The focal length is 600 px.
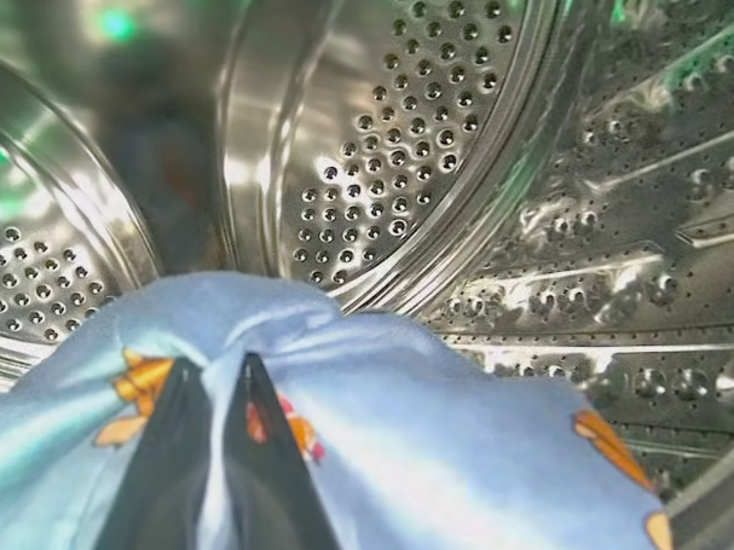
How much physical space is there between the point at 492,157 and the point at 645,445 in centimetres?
18.7

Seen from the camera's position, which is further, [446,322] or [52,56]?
[446,322]

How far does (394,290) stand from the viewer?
42.1 centimetres

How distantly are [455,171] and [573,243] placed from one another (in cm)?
8.3

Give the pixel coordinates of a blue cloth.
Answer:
(490, 542)

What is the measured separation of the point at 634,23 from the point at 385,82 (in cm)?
12.8

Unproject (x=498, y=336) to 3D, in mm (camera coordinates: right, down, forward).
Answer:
(75, 37, 379)

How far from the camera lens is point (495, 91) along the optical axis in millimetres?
379

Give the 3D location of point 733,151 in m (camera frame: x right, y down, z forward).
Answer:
(0.151, -0.052, 0.284)

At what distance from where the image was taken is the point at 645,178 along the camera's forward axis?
324 mm

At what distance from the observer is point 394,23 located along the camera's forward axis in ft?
1.16

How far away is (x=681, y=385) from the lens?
282 millimetres

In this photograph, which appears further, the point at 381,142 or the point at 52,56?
the point at 381,142

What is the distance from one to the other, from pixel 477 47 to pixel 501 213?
0.10 m

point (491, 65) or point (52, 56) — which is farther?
point (491, 65)

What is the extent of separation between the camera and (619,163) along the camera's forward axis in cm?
34.0

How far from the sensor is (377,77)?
0.36 m

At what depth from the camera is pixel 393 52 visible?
36.1cm
